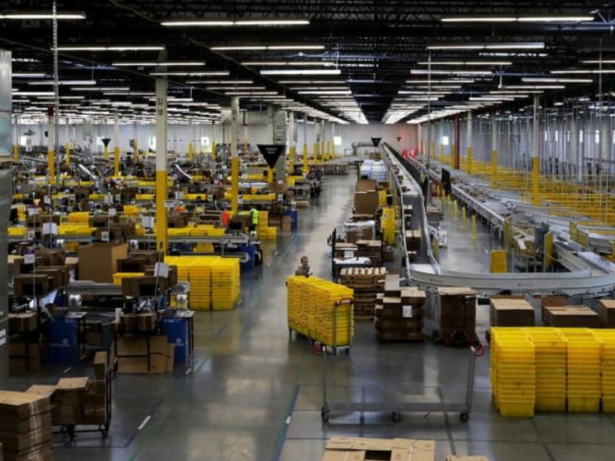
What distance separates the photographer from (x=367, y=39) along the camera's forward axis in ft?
72.0

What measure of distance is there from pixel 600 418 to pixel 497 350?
1.58 metres

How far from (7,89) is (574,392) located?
8237 millimetres

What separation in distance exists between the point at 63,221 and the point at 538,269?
1457 cm

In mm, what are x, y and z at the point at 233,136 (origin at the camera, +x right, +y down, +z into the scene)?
(-2511, -3231, 31482)

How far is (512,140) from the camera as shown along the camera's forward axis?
58285 millimetres

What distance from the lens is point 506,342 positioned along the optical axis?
11.9 m

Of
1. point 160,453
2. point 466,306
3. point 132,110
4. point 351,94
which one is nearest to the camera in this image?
point 160,453

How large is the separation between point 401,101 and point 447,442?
116 ft

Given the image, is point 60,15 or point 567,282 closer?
point 60,15

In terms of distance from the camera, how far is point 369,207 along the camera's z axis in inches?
1267

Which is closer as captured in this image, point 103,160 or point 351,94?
point 351,94

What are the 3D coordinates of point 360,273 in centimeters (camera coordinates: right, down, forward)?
(104, 85, 1809)

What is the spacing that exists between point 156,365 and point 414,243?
10.3 metres

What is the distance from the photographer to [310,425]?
450 inches

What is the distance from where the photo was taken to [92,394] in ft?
36.3

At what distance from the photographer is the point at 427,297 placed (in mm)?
19119

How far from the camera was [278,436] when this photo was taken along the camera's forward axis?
1101 centimetres

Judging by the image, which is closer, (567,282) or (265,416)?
(265,416)

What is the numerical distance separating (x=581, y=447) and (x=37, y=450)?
19.7 ft

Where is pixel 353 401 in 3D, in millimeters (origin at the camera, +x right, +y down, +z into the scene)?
(613, 2285, 12247)

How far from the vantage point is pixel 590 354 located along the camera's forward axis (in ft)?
38.8

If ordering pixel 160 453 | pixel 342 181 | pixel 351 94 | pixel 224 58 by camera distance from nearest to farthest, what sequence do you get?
pixel 160 453
pixel 224 58
pixel 351 94
pixel 342 181
